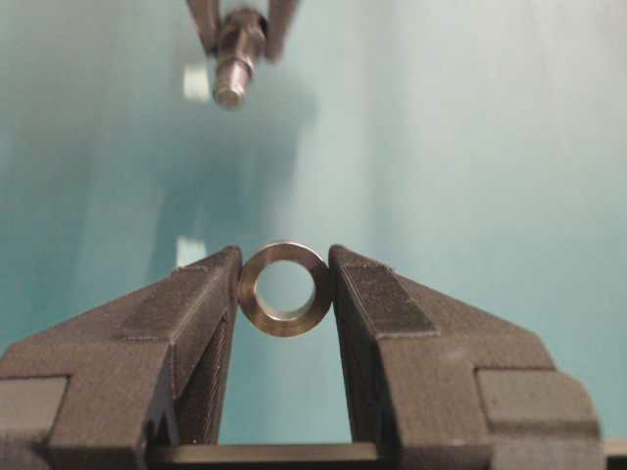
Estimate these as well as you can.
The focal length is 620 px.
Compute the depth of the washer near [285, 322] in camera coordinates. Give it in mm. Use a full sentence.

From the lens, the washer near [285, 322] is about 160 mm away.

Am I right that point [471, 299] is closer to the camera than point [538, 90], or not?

yes

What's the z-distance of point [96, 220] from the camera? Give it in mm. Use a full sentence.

The range from the camera to point [96, 220] is 256 mm.

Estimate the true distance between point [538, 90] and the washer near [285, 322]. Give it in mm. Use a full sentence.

Taking depth into account, point [538, 90] and the washer near [285, 322] are 230 mm apart.

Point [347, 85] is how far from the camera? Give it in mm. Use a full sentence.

The estimated depth of point [347, 85] from the camera is 309 mm.

